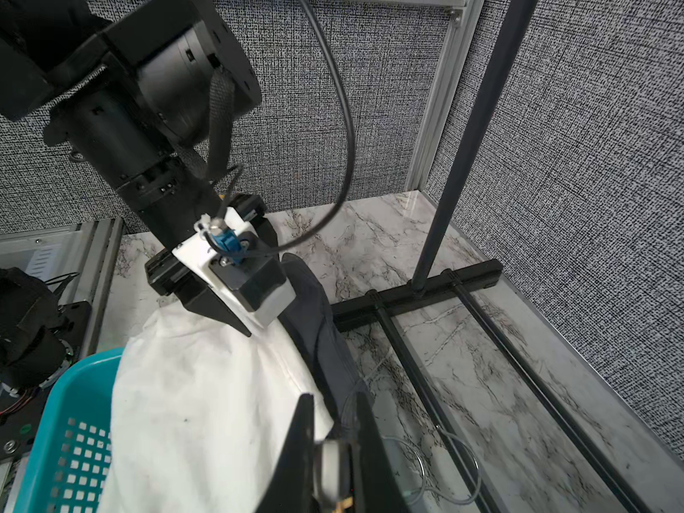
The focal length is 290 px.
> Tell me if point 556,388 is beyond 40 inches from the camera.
no
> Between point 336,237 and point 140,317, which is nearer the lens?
point 140,317
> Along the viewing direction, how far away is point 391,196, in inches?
30.8 inches
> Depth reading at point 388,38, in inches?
23.0 inches
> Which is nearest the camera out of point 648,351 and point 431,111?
point 648,351
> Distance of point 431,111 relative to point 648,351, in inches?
22.7 inches
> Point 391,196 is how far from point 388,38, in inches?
13.1 inches
